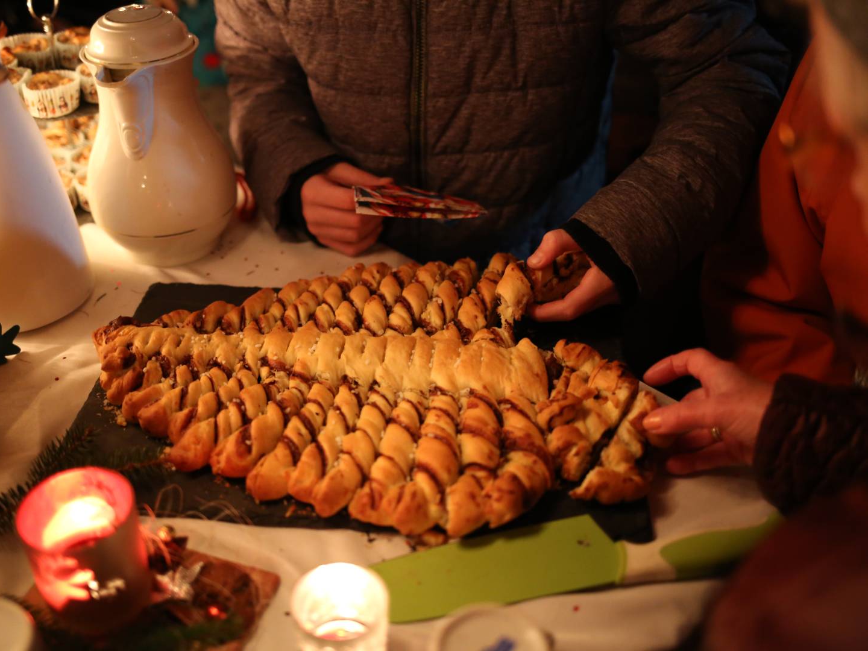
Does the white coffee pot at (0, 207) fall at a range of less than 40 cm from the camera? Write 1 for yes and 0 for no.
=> 0
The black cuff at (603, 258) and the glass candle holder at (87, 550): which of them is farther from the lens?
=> The black cuff
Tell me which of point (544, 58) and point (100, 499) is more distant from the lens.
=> Point (544, 58)
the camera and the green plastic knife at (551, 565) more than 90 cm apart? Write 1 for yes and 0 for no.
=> 0
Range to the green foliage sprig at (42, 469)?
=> 71.9 cm
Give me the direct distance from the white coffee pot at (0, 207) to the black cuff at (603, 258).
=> 50.0 cm
